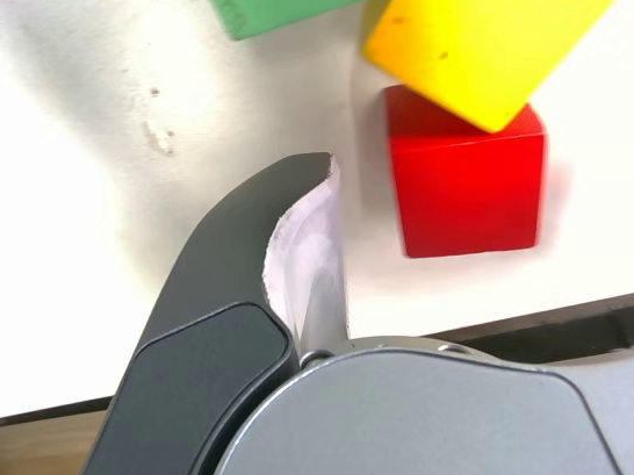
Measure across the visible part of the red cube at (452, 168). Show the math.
Real size ≈ 4.0 cm
Edge pixels: (391, 173), (545, 161)
Size in the image = √((545 - 391)² + (173 - 161)²) = 154 px
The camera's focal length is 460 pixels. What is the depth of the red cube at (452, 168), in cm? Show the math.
Depth = focal length · real size / size in the image = 460 · 4.0 / 154 = 11.9 cm
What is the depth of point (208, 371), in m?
0.065
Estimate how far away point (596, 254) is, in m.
0.190
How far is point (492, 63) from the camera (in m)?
0.103
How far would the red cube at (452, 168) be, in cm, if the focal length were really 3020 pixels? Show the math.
Depth = focal length · real size / size in the image = 3020 · 4.0 / 154 = 78.4 cm
